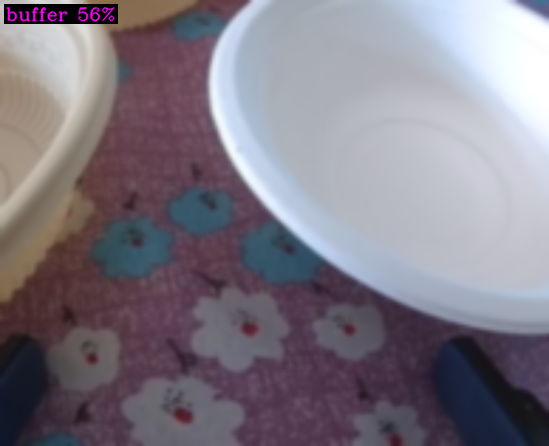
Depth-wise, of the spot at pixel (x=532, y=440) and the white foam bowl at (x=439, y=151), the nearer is the spot at pixel (x=532, y=440).
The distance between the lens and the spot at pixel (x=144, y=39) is 18.5 centimeters.
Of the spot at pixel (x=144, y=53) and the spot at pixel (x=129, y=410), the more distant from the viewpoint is the spot at pixel (x=144, y=53).
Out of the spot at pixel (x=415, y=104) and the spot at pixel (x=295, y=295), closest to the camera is the spot at pixel (x=295, y=295).
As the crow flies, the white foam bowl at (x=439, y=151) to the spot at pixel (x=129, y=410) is 12.2 centimeters.
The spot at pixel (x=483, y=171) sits 14.5 centimeters from the camera.
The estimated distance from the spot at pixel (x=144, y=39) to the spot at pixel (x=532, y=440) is 19.5 centimeters.
